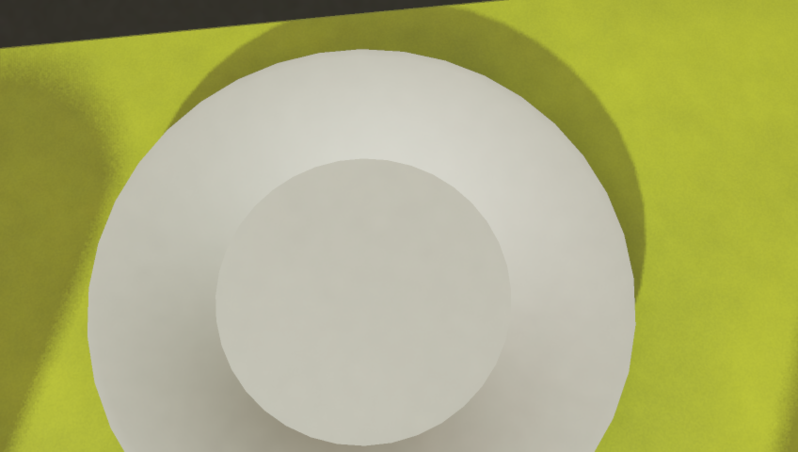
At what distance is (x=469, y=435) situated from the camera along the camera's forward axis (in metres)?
0.24

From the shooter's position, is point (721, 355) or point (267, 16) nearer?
point (721, 355)

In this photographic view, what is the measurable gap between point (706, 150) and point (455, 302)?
10.9 centimetres

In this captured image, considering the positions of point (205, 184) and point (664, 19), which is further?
point (664, 19)

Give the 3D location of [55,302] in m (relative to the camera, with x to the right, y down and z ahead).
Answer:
(-0.115, 0.026, 0.260)

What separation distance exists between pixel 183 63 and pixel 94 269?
0.290ft

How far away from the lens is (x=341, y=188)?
271 millimetres

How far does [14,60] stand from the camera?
0.29 m

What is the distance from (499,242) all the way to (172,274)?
109 millimetres

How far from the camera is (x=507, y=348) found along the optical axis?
0.822ft

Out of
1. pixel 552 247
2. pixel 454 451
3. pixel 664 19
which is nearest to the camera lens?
pixel 454 451

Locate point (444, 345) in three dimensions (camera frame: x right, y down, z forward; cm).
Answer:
(1.5, 3.9, 25.2)

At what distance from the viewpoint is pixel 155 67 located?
0.29 m

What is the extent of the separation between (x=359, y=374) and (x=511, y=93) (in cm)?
10.9

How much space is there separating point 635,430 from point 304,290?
115 mm

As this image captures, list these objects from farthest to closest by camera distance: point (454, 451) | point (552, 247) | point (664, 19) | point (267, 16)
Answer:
point (267, 16)
point (664, 19)
point (552, 247)
point (454, 451)

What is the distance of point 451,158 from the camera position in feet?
0.89

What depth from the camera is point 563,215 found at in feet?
0.85

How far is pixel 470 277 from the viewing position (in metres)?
0.26

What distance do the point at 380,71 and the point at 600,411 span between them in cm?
13.6

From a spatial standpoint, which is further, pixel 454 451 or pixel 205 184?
pixel 205 184

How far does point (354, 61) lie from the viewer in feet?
0.91

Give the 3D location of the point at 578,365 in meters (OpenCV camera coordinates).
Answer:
(0.056, 0.043, 0.241)
